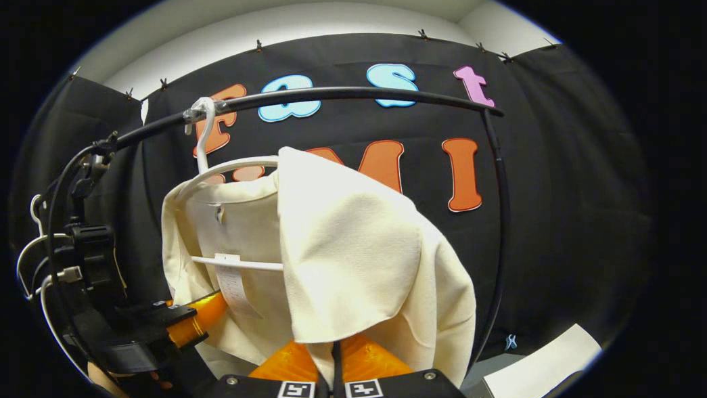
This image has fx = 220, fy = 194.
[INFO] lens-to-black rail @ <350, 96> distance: 22.2 cm.
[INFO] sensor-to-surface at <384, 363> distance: 7.6 cm.
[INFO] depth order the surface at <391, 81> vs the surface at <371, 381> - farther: The surface at <391, 81>.
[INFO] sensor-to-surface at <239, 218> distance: 18.0 cm.
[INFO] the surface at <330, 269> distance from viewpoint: 9.1 cm.
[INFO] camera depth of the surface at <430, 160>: 77.7 cm.
